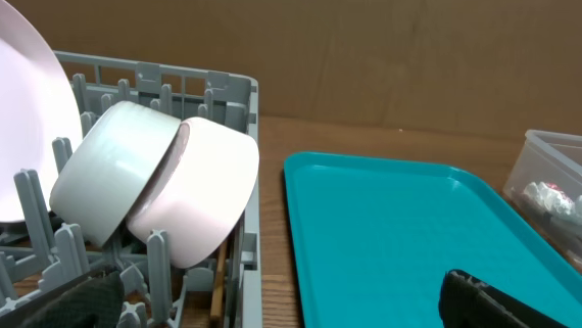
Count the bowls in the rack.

There are two bowls in the rack.

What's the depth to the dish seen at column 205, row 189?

approximately 216 millimeters

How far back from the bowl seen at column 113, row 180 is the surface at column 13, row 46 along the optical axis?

approximately 78 millimeters

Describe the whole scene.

A grey dish rack on the left holds a plate and bowls, standing on a brown wooden-looking surface. Beside it lies a teal tray, with part of a clear plastic container at the right edge. Dark gripper fingers poke in at the bottom, and a plain brown surface fills the background.

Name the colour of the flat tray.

Teal blue

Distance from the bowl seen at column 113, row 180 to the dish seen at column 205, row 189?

approximately 58 millimeters

